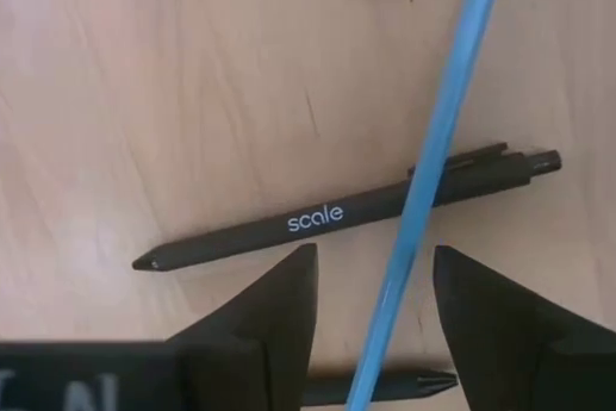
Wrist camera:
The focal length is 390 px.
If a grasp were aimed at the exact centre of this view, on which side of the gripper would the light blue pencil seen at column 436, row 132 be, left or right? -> Right.
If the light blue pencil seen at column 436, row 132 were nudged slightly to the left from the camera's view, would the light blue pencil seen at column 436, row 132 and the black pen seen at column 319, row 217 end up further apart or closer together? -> Closer together.
